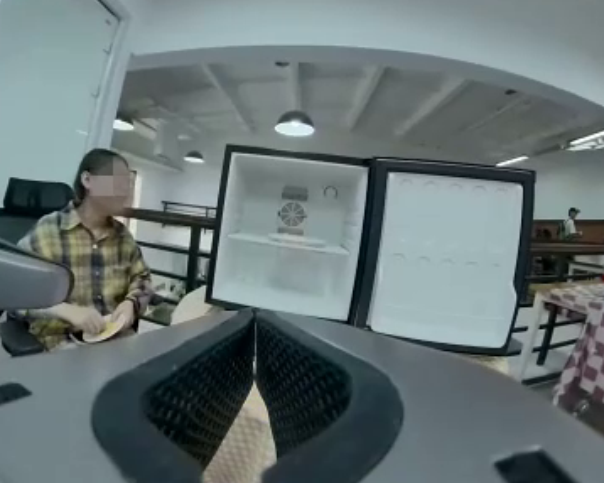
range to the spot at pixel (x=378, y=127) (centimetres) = 407
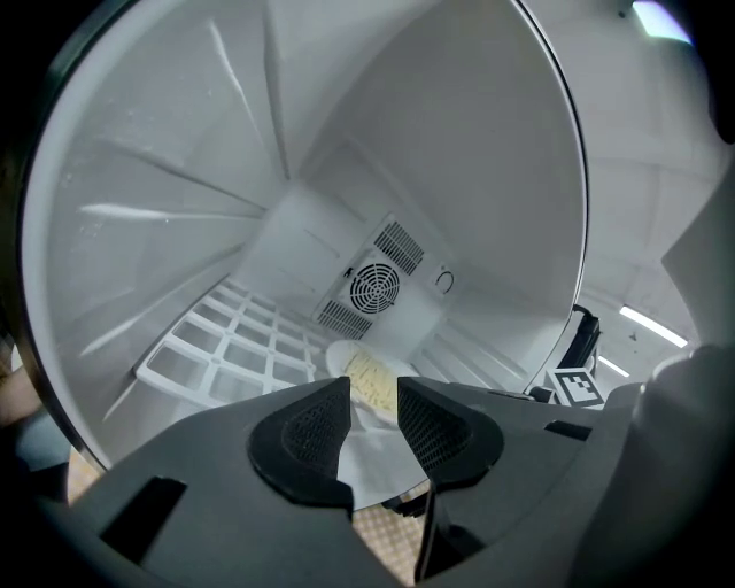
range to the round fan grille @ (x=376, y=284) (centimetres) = 25
